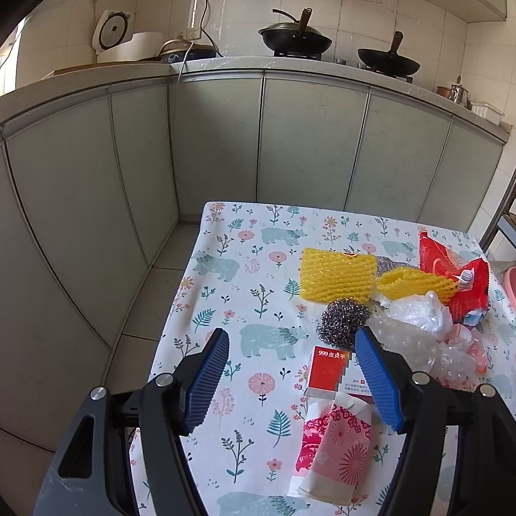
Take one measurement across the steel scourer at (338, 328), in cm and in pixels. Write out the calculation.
True size ≈ 4.4 cm
Opposite edges: (331, 346), (352, 299)
Apparent size = √((352 - 331)² + (346 - 299)²) = 51 px
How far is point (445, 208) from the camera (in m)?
1.042
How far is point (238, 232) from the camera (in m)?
0.342
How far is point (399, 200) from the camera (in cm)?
103.2
